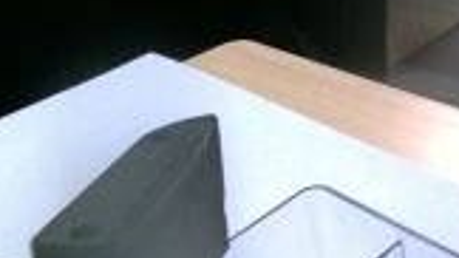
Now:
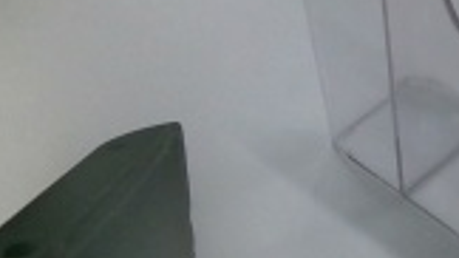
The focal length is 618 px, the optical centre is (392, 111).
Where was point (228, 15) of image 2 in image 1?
out of view
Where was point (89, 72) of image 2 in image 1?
out of view
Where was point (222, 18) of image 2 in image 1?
out of view
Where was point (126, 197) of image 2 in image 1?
on the gripper
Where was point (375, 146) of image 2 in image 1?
out of view
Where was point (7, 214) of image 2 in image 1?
out of view
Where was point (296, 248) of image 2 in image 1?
out of view
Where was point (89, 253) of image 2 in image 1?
on the gripper
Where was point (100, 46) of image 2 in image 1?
out of view
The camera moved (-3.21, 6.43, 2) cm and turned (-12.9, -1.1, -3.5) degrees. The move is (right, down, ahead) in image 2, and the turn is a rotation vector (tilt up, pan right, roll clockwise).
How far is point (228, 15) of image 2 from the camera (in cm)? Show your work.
Match in image 1: out of view, so can't triangulate
Estimated depth ≈ 32.1 cm
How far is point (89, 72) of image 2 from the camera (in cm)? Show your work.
Match in image 1: out of view, so can't triangulate
Estimated depth ≈ 29.3 cm
